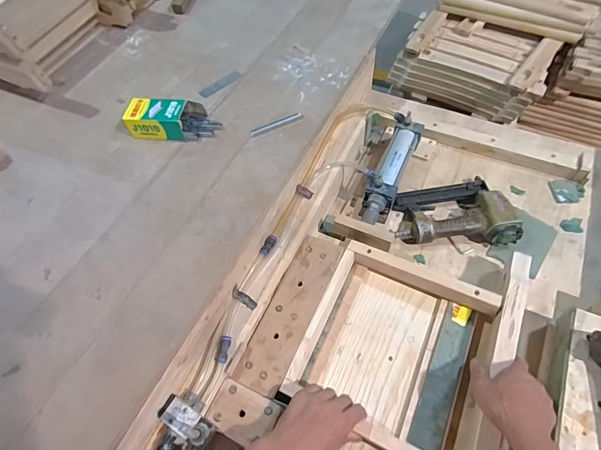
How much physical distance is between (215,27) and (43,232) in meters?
0.645

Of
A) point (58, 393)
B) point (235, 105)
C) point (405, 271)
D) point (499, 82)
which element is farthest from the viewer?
point (499, 82)

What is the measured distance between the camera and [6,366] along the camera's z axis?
533mm

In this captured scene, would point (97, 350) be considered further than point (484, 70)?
No

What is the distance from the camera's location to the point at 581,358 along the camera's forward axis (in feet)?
1.817

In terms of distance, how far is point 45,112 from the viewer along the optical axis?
80.8 centimetres

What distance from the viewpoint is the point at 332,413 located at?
1.588 ft

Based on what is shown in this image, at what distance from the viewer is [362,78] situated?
890 millimetres

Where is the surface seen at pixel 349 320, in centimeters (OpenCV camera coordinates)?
(9.0, 17.4, 66.8)

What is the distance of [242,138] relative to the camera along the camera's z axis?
735 millimetres

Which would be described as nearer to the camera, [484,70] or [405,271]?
[405,271]

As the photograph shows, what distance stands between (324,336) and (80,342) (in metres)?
0.383

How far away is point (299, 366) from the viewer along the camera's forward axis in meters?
0.592

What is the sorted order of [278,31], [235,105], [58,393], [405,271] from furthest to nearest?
[278,31]
[235,105]
[405,271]
[58,393]

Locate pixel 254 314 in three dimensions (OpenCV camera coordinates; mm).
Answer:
(-78, 152, 619)

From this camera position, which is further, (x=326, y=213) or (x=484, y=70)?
(x=484, y=70)

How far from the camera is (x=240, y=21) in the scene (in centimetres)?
94.1

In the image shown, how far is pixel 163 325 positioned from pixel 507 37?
5.139ft

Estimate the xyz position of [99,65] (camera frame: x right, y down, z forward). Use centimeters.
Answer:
(-48.6, -38.5, 88.4)

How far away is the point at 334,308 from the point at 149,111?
0.519 meters

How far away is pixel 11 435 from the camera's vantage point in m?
0.481

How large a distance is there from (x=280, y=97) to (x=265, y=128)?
9.9 cm

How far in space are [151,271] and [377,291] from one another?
0.405m
